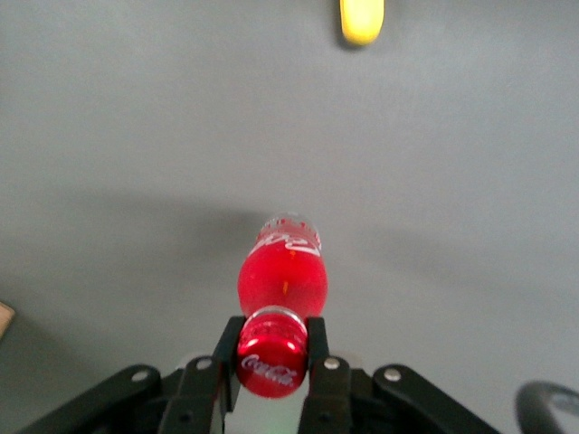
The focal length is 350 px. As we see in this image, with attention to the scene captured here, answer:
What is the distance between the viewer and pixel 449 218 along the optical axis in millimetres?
459

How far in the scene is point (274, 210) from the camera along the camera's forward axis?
1.499 feet

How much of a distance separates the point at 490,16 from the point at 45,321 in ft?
2.330

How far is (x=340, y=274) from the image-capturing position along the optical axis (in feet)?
1.582

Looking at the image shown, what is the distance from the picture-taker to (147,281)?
487mm

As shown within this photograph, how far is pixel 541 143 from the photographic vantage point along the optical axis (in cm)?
43.2

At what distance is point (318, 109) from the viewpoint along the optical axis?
0.422 m

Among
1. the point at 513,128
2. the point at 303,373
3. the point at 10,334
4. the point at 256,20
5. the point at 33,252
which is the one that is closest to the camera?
the point at 303,373

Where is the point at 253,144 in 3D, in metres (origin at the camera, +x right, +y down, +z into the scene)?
(-0.050, -0.091, 0.434)

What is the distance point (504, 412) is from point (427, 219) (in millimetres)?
358

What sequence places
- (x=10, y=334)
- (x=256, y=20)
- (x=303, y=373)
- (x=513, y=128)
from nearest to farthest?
(x=303, y=373) < (x=256, y=20) < (x=513, y=128) < (x=10, y=334)

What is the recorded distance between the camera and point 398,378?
3.91 inches

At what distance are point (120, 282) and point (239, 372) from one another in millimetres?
429

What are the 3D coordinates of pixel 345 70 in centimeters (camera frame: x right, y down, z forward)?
(6.1, -17.4, 40.9)

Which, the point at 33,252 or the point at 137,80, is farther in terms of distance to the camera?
the point at 33,252

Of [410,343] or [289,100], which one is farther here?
[410,343]

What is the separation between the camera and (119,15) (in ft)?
1.295

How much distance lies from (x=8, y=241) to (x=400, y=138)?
1.771 ft

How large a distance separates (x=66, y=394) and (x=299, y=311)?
1.894 ft

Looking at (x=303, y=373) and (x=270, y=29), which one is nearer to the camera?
(x=303, y=373)

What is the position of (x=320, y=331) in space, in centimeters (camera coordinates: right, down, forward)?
(1.0, 4.4, 13.4)

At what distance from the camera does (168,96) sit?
1.374ft

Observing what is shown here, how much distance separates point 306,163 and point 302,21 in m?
0.162
